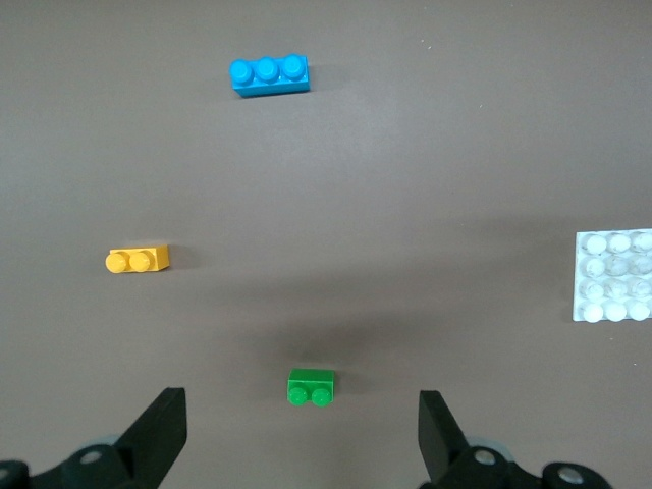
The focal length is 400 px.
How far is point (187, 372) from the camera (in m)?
0.58
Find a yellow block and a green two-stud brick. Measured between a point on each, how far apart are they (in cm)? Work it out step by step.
Yellow block: pixel (132, 259), depth ≈ 50.5 cm
Green two-stud brick: pixel (309, 384), depth ≈ 53.7 cm
Gap in the image plane ≈ 28.3 cm
Depth gap = 53.7 - 50.5 = 3.2 cm
Straight-line distance = sqrt(gap in the image plane^2 + depth gap^2) = sqrt(28.3^2 + 3.2^2) = 28.5 cm
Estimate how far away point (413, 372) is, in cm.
57.6
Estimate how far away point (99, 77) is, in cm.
52.3
